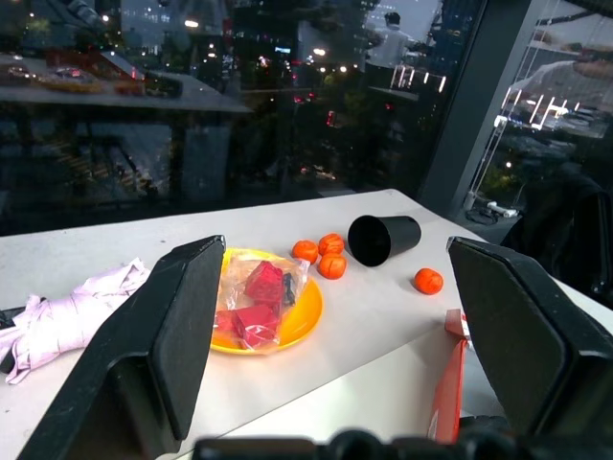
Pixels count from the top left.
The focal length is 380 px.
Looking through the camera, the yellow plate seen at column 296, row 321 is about 46 centimetres away.
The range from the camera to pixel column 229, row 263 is 50 centimetres.
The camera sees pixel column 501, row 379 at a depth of 8 centimetres.
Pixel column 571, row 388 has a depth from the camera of 6 centimetres.
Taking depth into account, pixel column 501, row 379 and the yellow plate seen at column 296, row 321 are 39 centimetres apart.
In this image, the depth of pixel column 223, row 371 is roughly 37 centimetres.
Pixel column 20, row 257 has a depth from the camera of 48 centimetres.
